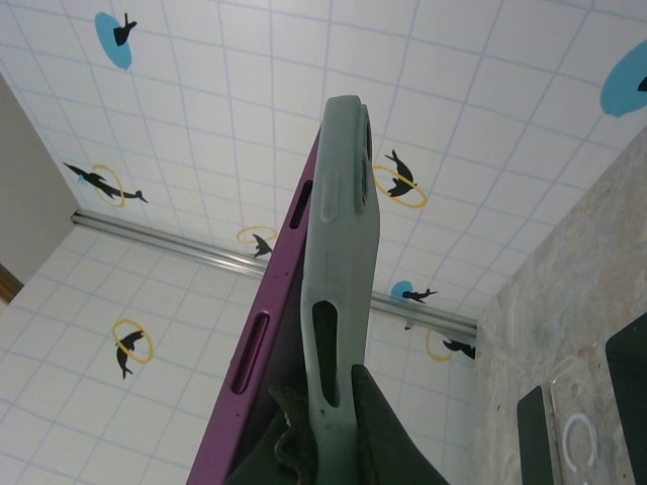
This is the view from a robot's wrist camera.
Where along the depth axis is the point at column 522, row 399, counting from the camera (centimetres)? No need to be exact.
51

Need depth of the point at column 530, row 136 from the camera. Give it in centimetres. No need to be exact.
50

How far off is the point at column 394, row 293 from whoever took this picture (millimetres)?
859

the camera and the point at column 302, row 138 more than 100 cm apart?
Nope.

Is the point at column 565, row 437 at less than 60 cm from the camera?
Yep.

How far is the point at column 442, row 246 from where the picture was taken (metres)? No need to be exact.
0.70

